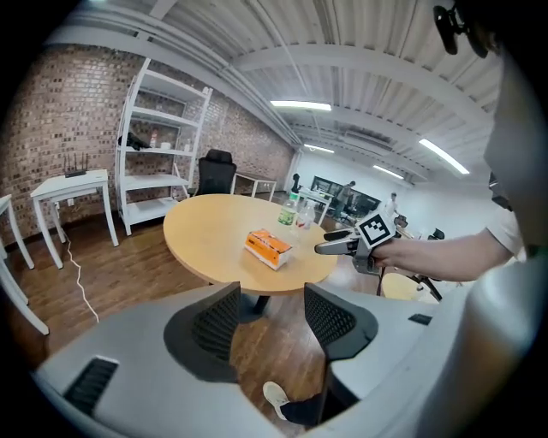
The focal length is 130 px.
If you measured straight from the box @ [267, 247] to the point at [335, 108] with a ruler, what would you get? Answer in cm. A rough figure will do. approximately 351 centimetres
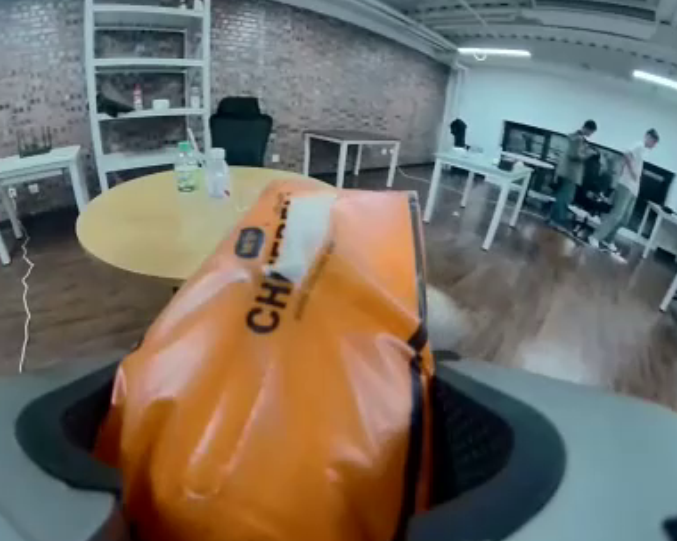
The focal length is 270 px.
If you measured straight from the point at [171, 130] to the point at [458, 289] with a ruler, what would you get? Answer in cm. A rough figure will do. approximately 302 centimetres
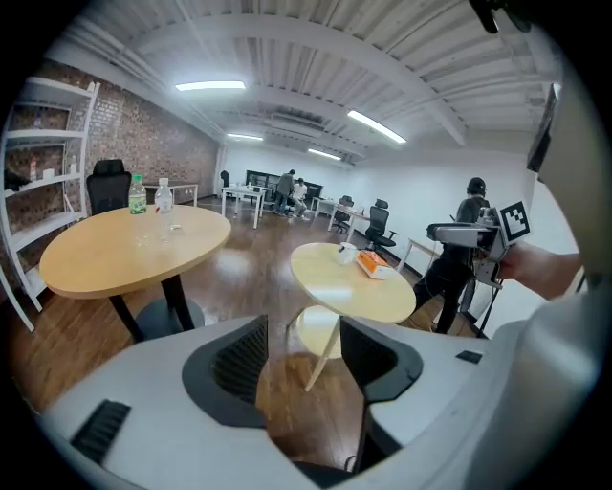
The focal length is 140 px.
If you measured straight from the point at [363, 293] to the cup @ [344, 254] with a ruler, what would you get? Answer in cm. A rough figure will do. approximately 20 centimetres
